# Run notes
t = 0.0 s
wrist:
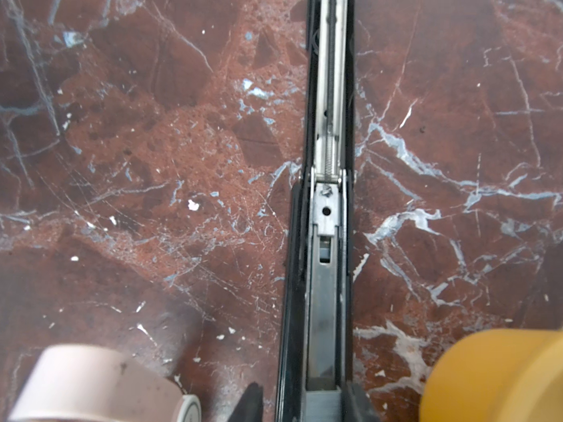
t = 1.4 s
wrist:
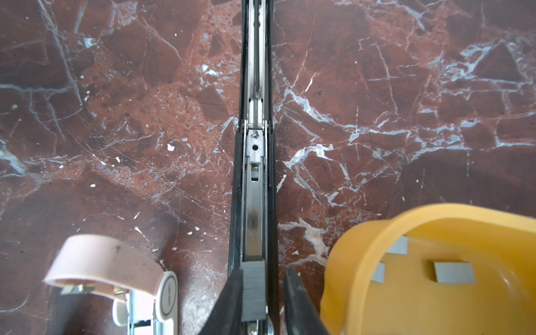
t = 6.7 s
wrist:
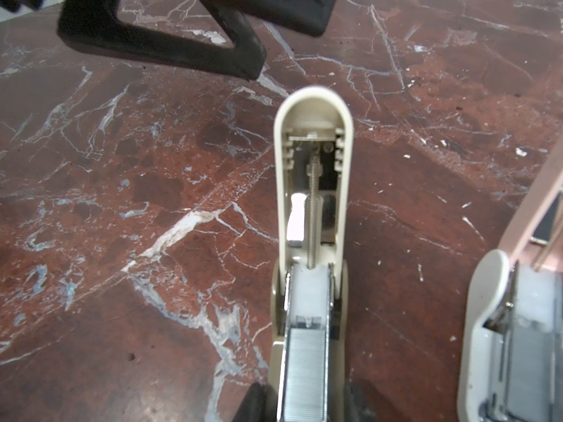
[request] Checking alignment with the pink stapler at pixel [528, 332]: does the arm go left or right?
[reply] right
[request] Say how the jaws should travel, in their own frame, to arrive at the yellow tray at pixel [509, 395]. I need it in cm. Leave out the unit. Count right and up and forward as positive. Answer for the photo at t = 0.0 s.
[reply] [+6, +2, -2]
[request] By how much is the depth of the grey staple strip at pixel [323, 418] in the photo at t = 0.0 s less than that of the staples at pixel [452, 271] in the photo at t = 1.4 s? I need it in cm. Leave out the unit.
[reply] 4
